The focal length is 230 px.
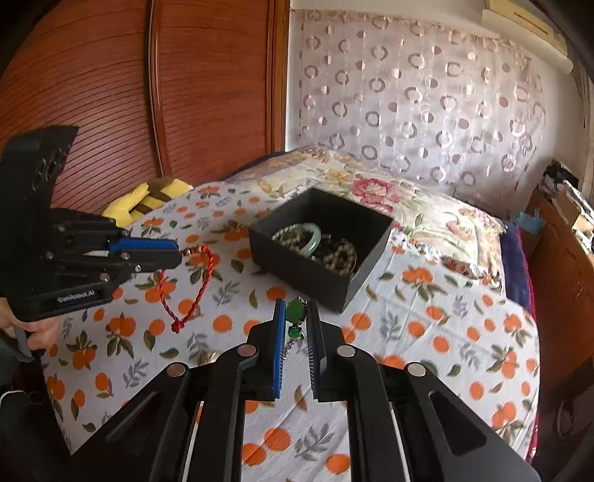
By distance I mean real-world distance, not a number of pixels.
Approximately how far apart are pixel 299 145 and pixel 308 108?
0.426 m

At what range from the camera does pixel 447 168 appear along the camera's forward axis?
1556 millimetres

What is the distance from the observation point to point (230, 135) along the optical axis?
1028 mm

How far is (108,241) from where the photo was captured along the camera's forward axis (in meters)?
0.141

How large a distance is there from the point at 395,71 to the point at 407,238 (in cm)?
157.4

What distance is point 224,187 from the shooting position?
17.56 inches

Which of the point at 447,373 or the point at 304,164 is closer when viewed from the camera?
the point at 447,373

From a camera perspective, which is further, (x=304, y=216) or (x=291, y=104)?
(x=291, y=104)

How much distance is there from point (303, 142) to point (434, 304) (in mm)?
2273

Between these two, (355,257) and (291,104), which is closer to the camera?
(355,257)

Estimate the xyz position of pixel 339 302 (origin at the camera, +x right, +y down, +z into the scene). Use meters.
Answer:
(0.042, 0.051, 0.215)

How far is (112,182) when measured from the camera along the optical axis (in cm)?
63.1

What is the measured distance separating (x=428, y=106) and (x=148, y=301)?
208.1 cm

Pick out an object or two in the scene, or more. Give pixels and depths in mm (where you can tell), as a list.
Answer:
- green stone pendant [295,313]: 117 mm
- wooden wardrobe [149,93]: 580 mm
- pale green bangle [313,237]
- black open box [309,275]: 220 mm

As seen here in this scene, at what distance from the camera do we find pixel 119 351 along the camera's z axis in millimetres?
172

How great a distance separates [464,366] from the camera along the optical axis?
0.549 ft

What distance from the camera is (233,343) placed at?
20.0cm

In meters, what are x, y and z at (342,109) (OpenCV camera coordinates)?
(0.424, -1.289, 1.774)
